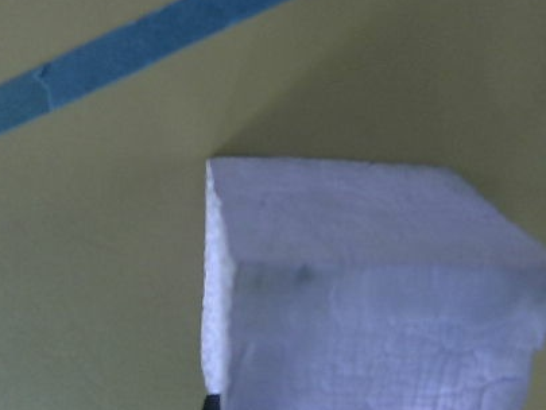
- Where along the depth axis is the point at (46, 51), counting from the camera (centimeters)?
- 14.1 cm
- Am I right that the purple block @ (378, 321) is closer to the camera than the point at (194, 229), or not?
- Yes
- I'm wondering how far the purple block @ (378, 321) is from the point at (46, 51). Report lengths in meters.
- 0.094 m
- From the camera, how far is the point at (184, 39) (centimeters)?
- 14.4 cm
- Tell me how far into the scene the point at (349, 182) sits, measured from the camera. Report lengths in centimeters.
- 14.5 cm
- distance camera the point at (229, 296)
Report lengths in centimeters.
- 10.4 cm
